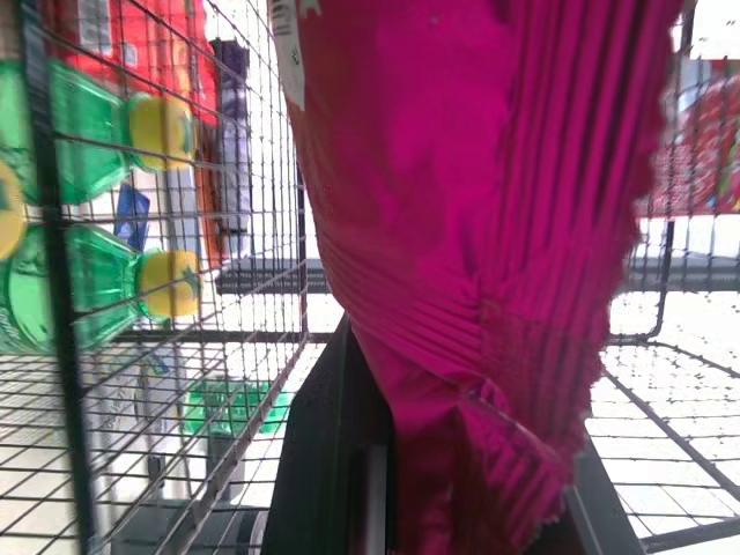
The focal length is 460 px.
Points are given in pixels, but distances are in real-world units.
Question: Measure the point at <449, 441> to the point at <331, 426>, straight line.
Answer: ~1.6 centimeters

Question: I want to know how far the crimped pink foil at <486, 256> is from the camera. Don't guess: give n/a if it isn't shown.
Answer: Looks like 6.0 centimeters.

